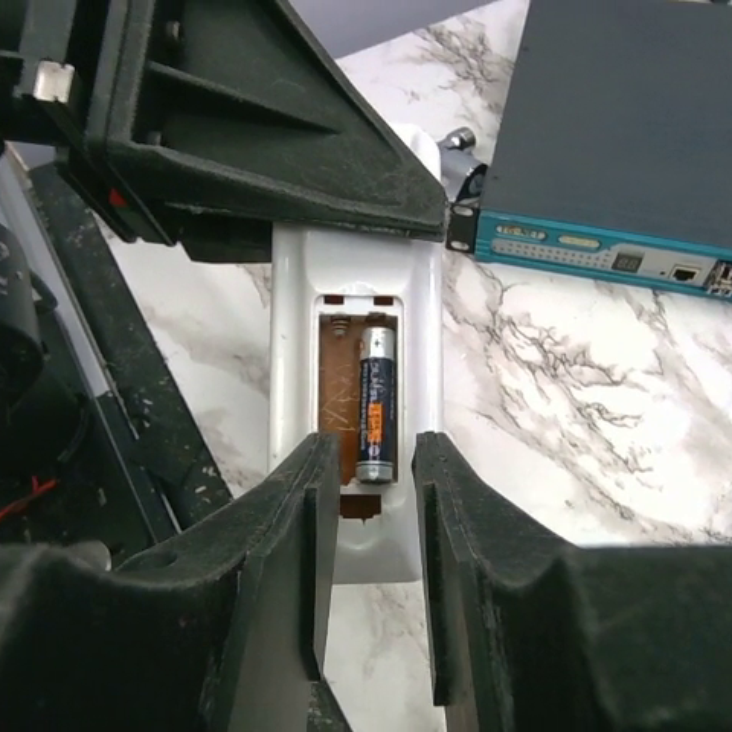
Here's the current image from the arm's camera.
How far ahead of your fingertips is the battery, counting only the way the gripper faces? Give it in inches.
=> The along-axis distance from the fingertips to the battery works out to 0.2 inches.
